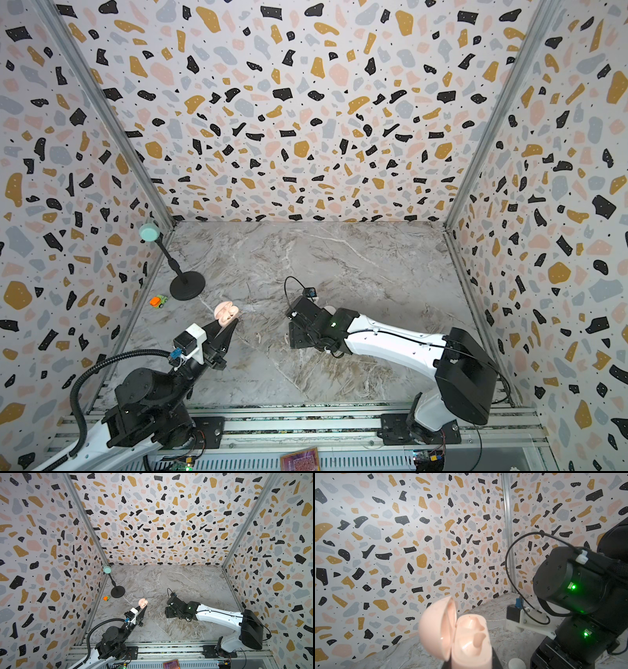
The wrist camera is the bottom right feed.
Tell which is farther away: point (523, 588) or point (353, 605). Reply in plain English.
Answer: Point (523, 588) is farther.
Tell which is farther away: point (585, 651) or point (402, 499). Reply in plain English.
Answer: Point (402, 499) is farther.
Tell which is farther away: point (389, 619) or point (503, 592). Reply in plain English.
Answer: Point (503, 592) is farther.
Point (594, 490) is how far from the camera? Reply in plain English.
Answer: 0.598m or so.
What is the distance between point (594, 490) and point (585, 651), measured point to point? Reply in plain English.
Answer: That's roughly 0.706m.
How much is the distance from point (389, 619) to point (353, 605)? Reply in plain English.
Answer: Estimated: 0.141m.
